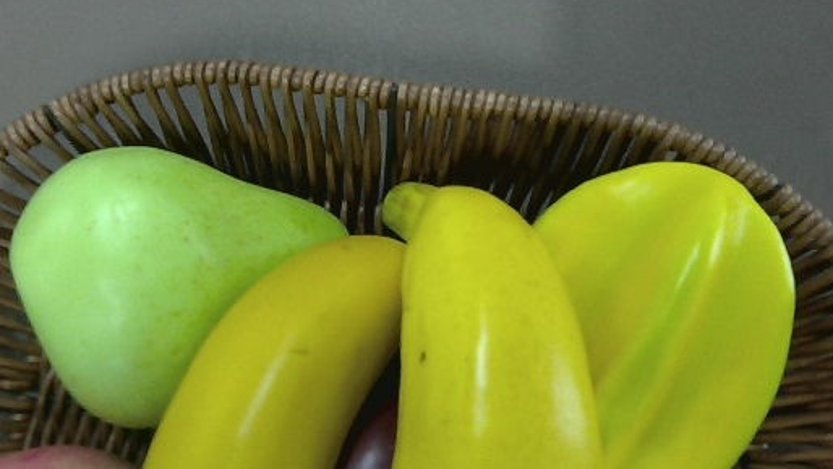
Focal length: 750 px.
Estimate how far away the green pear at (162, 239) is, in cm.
18.8
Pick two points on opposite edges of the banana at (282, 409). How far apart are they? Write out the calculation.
Physical span ≈ 3.8 cm
Endpoints: (187, 371), (344, 435)
Span in the image = sqrt((344 - 187)^2 + (435 - 371)^2) = 170 px
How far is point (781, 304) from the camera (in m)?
0.173
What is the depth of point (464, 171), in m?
0.226
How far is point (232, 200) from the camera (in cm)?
19.3
